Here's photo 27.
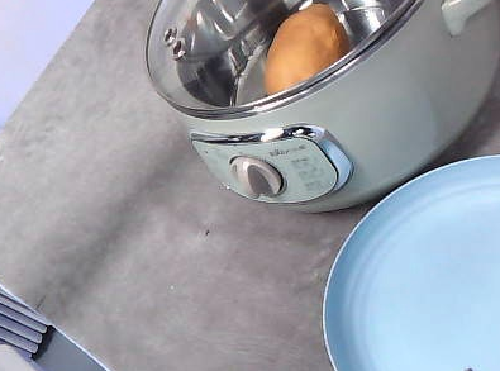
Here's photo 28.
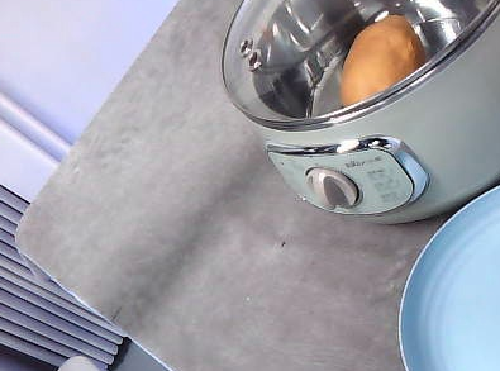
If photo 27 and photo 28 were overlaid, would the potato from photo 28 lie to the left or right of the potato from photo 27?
Right
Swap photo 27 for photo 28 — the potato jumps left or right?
Right
